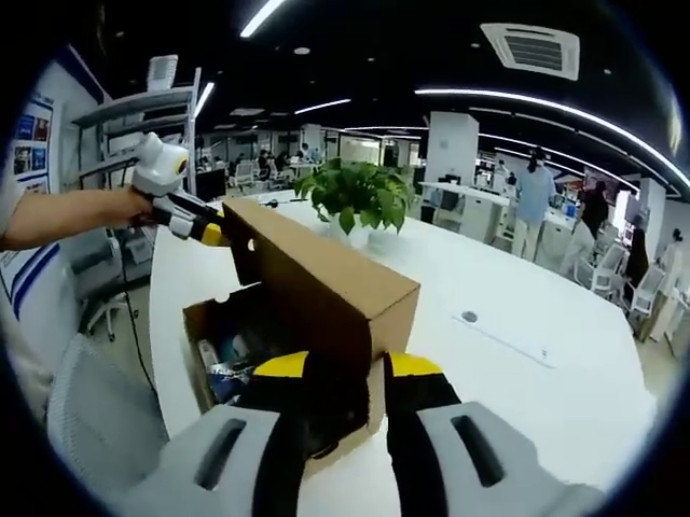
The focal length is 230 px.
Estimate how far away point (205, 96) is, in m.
3.224
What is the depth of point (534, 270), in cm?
66.9
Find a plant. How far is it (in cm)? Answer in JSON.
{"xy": [370, 191], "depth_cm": 64.0}
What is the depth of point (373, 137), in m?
5.876
